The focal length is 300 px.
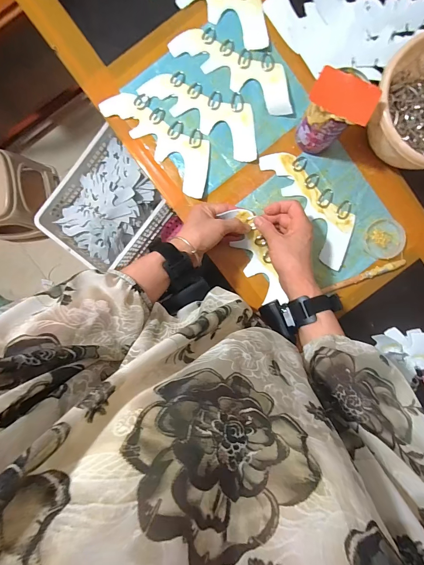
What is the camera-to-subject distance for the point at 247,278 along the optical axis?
0.503 metres

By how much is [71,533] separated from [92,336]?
20.5cm

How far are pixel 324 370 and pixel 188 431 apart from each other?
228 mm

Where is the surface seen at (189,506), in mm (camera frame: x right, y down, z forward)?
(-11, 108, 143)

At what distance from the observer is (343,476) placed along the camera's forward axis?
18.7cm

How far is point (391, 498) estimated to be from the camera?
0.741 feet

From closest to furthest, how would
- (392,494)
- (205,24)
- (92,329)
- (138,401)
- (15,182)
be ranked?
(138,401)
(392,494)
(92,329)
(205,24)
(15,182)

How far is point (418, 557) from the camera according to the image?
193 mm

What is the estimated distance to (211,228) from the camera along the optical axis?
0.399 meters

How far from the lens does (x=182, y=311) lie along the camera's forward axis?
0.398m

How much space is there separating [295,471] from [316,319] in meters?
0.220

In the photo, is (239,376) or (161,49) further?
(161,49)

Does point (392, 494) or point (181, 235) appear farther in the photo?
point (181, 235)

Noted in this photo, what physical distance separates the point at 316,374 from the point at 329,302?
9.1 cm

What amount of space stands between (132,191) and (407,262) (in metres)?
0.836

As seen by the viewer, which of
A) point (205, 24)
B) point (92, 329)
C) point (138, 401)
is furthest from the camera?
point (205, 24)

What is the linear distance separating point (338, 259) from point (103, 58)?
50.3cm

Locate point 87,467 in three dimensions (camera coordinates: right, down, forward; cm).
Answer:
(-6.0, 9.0, 14.4)

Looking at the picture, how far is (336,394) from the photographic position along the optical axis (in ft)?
1.087

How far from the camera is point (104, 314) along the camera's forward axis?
0.318 metres

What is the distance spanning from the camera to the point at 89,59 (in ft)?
1.566

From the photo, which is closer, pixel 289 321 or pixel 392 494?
pixel 392 494

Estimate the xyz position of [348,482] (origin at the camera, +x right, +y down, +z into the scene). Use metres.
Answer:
(0.086, 0.125, 0.185)
